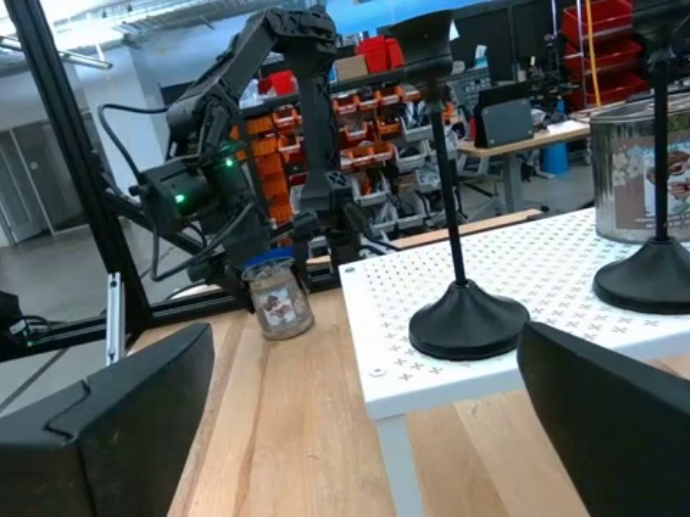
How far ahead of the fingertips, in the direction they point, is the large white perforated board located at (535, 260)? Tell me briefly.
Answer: About 9.2 in along the axis.
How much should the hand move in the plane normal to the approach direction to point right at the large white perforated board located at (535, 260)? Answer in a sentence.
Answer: Move 6.0 in right and 2.6 in down.
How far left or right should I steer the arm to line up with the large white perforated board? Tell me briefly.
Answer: 6.0 in right, roughly.
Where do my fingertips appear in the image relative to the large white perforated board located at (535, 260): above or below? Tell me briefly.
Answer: The fingertips appear below the large white perforated board located at (535, 260) in the image.
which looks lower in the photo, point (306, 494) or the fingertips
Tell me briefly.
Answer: Point (306, 494) is lower in the photo.
